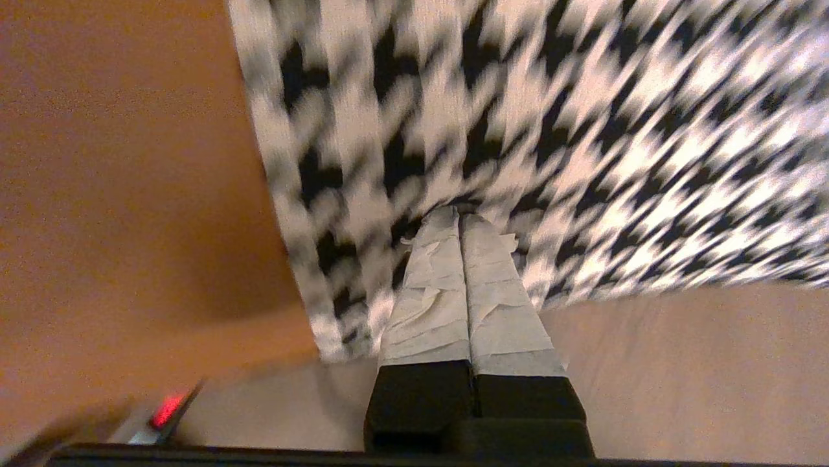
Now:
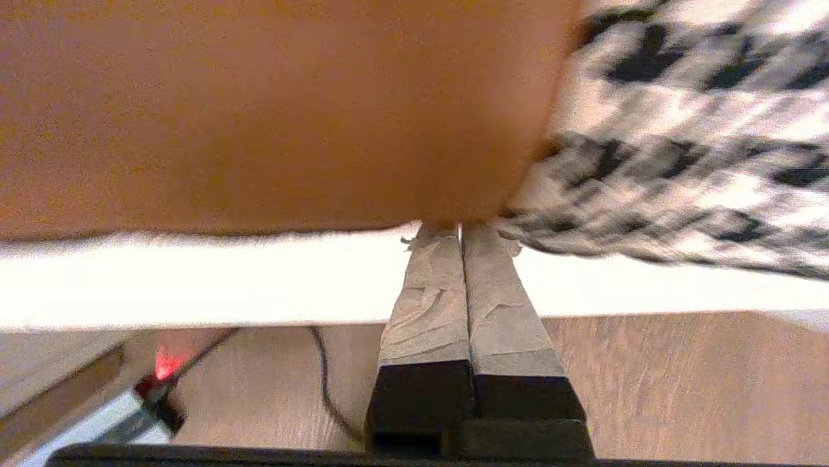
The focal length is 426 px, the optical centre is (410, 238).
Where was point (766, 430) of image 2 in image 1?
[753, 340]
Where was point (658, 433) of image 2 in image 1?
[653, 366]
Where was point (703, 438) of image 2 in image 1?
[696, 361]
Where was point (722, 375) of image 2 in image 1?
[700, 297]
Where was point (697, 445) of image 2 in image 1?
[692, 369]
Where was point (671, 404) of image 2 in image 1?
[659, 336]
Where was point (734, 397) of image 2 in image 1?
[717, 316]
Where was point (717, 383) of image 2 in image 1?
[697, 306]
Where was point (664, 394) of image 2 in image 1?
[650, 328]
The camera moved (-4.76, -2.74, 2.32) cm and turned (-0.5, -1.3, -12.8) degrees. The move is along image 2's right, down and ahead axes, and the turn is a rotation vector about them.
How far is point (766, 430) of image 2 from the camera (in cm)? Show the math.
Same point in image 1: (753, 340)
Lens distortion: small
With the camera's turn undone = (753, 340) rotated by (0.5, 1.3, 12.8) degrees = (737, 413)
Disparity in x = 737 - 766 = -29 px
Pixels from centre = 737 - 410 = 327 px
Depth = (focal length * move right - pixels from centre * move ahead) / disparity = (426 * (-4.76) - 327 * 2.32) / (-29) = (-2027.76 - 758.64) / (-29) = -2786.4 / (-29) = 96.1 cm
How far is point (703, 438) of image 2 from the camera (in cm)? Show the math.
Same point in image 1: (696, 361)
Lens distortion: small
With the camera's turn undone = (696, 361) rotated by (0.5, 1.3, 12.8) degrees = (675, 421)
Disparity in x = 675 - 703 = -28 px
Pixels from centre = 675 - 410 = 265 px
Depth = (focal length * move right - pixels from centre * move ahead) / disparity = (426 * (-4.76) - 265 * 2.32) / (-28) = (-2027.76 - 614.8) / (-28) = -2642.56 / (-28) = 94.4 cm
